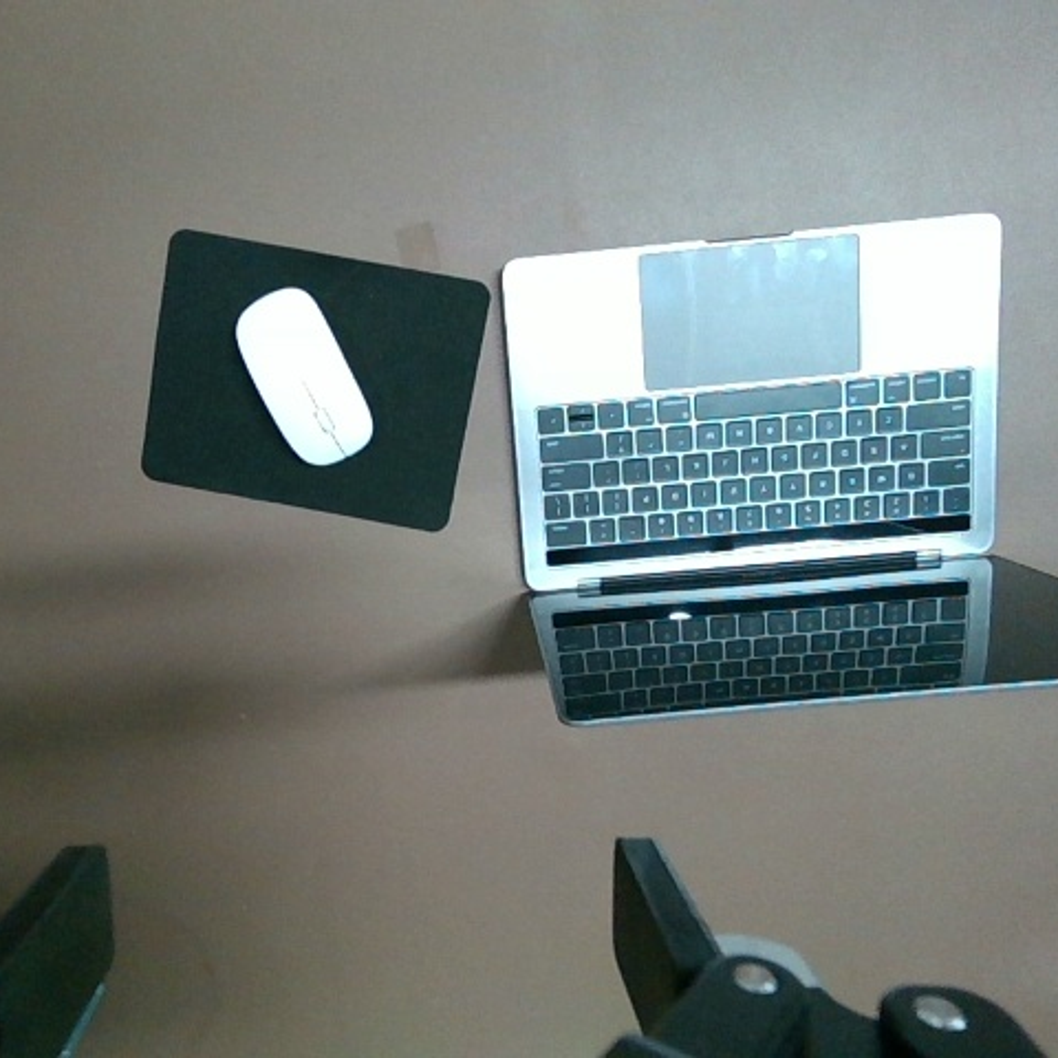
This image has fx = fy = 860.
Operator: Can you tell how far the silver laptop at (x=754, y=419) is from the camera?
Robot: I'd estimate 53.7 centimeters.
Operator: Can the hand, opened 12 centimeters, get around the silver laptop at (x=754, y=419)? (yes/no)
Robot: no
